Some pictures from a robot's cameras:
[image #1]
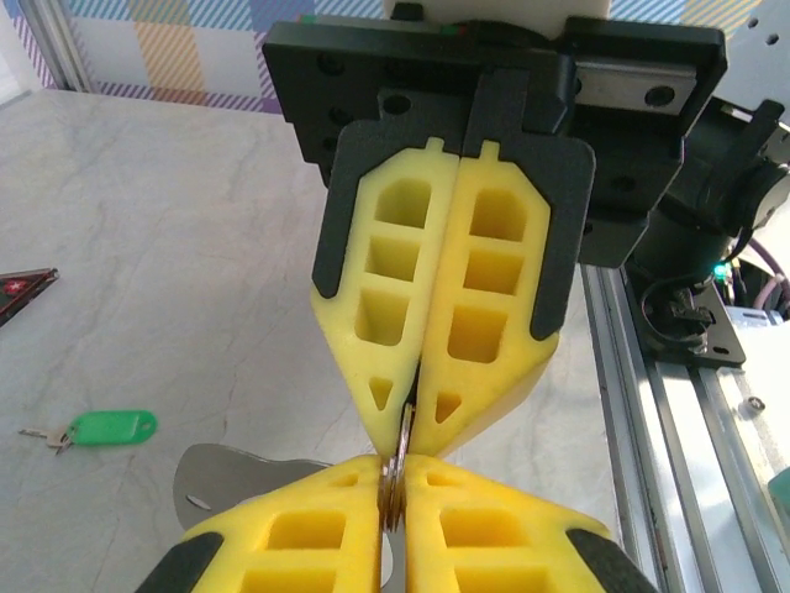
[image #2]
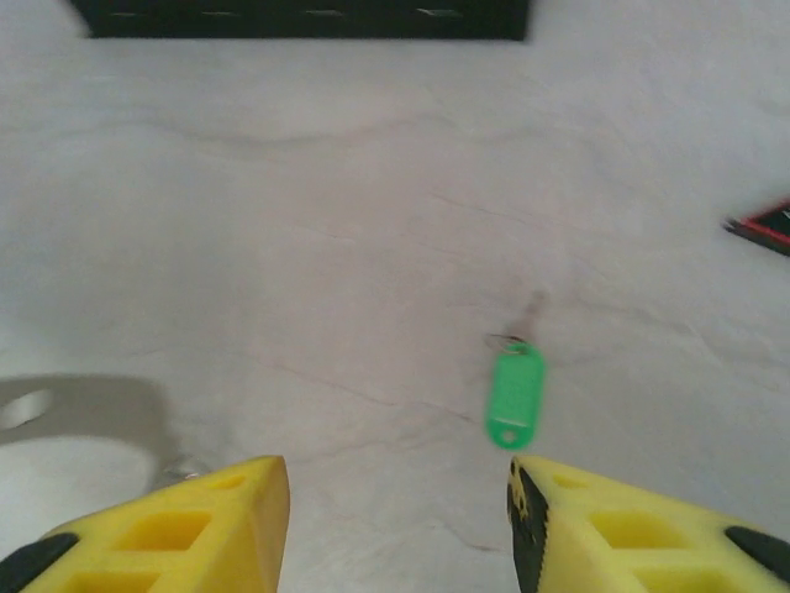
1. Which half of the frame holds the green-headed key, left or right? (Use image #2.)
right
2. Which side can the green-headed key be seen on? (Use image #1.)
left
